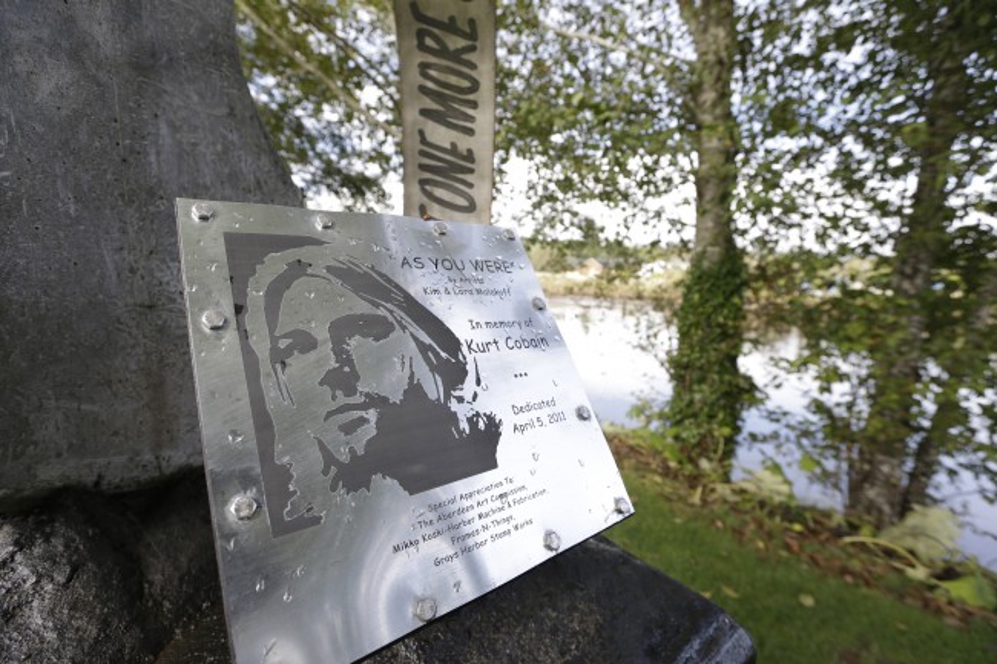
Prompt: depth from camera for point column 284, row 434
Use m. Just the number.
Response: 1.49

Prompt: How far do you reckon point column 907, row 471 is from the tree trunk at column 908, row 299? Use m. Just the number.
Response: 1.50

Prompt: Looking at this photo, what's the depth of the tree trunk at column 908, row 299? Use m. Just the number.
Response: 3.19

